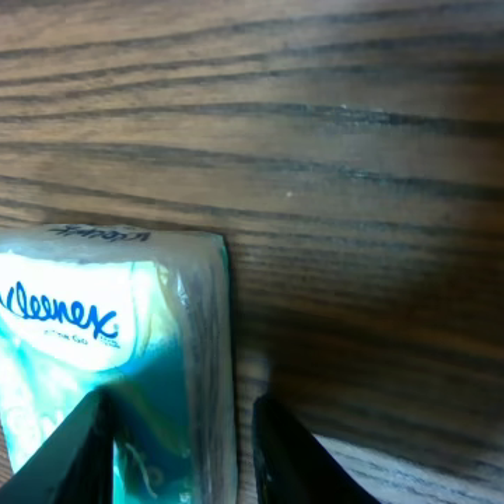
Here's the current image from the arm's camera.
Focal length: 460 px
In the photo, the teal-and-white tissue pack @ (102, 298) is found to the left of the gripper.
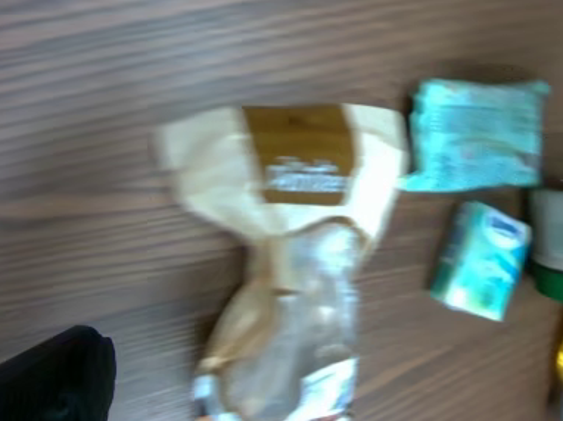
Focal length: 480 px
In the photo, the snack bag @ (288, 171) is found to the left of the gripper.
